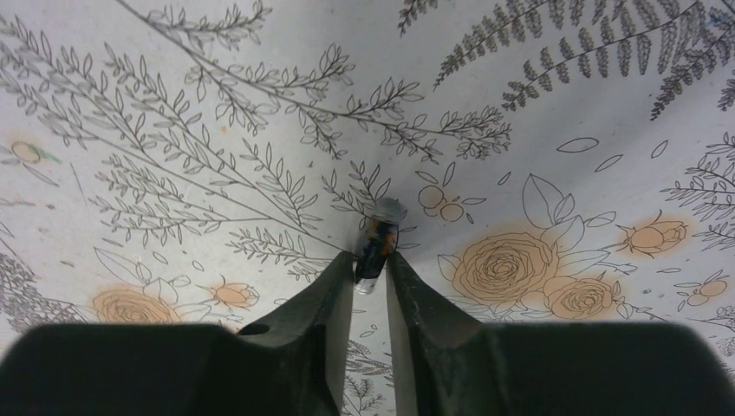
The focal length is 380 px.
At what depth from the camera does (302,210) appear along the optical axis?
0.452ft

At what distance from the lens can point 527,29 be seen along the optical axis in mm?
99

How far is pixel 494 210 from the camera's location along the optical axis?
5.31 inches

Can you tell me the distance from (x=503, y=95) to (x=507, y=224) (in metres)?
0.050

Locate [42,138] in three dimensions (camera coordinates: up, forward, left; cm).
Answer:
(2.5, 12.4, 11.0)

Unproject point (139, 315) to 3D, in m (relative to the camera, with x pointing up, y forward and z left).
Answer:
(-0.049, 0.179, 0.111)

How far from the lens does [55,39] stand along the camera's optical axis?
0.105 meters

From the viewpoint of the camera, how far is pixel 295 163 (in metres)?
0.126

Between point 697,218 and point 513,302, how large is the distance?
2.87 inches

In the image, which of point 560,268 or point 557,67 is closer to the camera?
point 557,67

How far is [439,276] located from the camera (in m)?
0.156

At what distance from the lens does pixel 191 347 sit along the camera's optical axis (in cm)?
3.3

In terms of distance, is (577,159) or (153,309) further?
(153,309)

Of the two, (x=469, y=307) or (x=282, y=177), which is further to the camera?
(x=469, y=307)

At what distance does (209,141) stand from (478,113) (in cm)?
8.7

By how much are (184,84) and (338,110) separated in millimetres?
47

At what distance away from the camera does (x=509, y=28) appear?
9.9cm

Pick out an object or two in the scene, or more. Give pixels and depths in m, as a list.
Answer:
- battery (379, 232): 0.140 m
